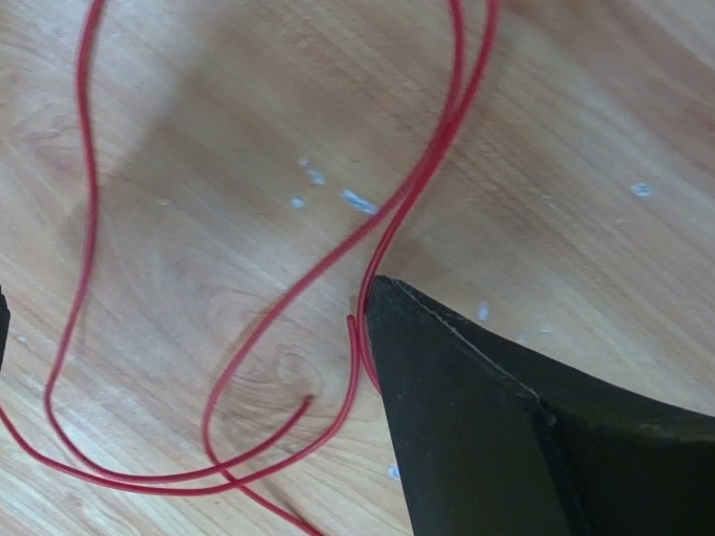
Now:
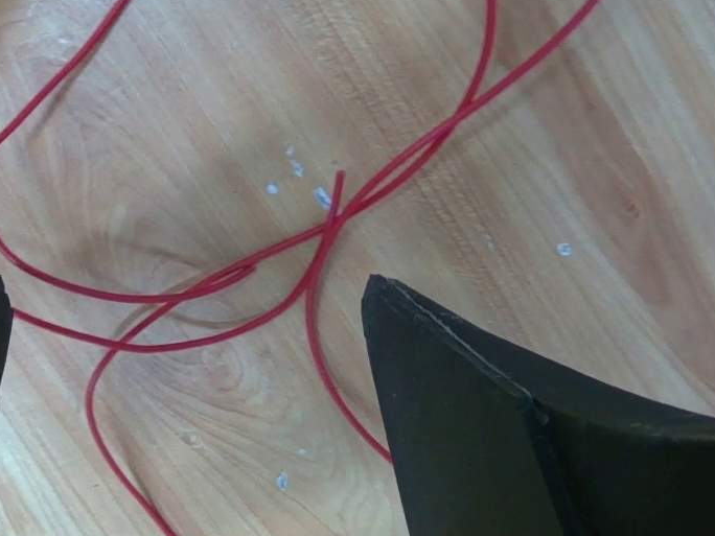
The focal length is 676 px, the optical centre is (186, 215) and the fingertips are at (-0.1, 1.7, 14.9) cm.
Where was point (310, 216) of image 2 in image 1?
[345, 221]
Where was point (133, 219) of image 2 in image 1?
[171, 264]
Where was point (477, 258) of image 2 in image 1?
[540, 221]
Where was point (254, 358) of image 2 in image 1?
[330, 365]
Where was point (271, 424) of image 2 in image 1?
[366, 422]
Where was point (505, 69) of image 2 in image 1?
[517, 15]
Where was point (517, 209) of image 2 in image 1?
[574, 160]
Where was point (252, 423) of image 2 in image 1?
[347, 424]
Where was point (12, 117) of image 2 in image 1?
[24, 194]
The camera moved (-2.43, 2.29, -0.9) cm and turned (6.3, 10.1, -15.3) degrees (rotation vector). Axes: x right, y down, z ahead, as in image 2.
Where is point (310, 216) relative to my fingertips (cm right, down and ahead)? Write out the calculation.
In image 1: (345, 221)
Lens distortion: small
With the camera's turn undone = (345, 221) rotated by (-6.3, -10.1, 15.3) degrees = (208, 320)
Parallax in y = 320 - 216 = 104 px
Pixels from centre = 320 - 215 = 105 px
Depth = (focal length · move down - pixels from centre · move ahead) / parallax = (676 · 2.29 - 105 · (-0.9)) / 104 = (1548.04 - (-94.5)) / 104 = 1642.54 / 104 = 15.8 cm
Right of the camera = (x - centre x) · depth / focal length = (310 - 186) · 15.8 / 676 = 2.9 cm
Down from the camera = (y - centre y) · depth / focal length = (216 - 215) · 15.8 / 676 = 0.0 cm
Offset = (right, down, depth) - fingertips = (2.9, 0.0, 15.8) - (-0.1, 1.7, 14.9) = (3.0, -1.7, 0.9) cm
Is that point where the fingertips would close? no
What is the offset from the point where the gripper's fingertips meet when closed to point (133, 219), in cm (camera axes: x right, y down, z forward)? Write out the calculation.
In image 1: (171, 264)
Lens distortion: small
With the camera's turn undone = (171, 264) rotated by (-6.3, -10.1, 15.3) degrees = (27, 319)
Parallax in x = 27 - 133 = -106 px
Pixels from centre = 27 - 186 = -159 px
Depth = (focal length · move right - pixels from centre · move ahead) / parallax = (676 · (-2.43) - (-159) · (-0.9)) / (-106) = (-1642.68 - 143.1) / (-106) = -1785.78 / (-106) = 16.8 cm
Right of the camera = (x - centre x) · depth / focal length = (133 - 186) · 16.8 / 676 = -1.3 cm
Down from the camera = (y - centre y) · depth / focal length = (219 - 215) · 16.8 / 676 = 0.1 cm
Offset = (right, down, depth) - fingertips = (-1.3, 0.1, 16.8) - (-0.1, 1.7, 14.9) = (-1.2, -1.6, 1.9) cm
Is that point where the fingertips would close? no
